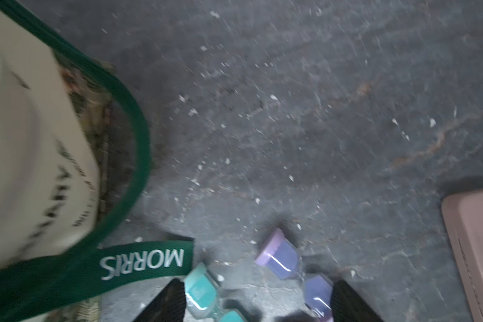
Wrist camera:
If a pointer landed on the teal hourglass @ column 220, row 316 when it was meant for the green tag @ column 143, row 261, which direction would correct it, right or left? Answer in JSON. -> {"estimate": "left"}
If the robot kept only the right half of the image, would the green tag @ column 143, row 261 still be visible? Answer in JSON. -> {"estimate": "no"}
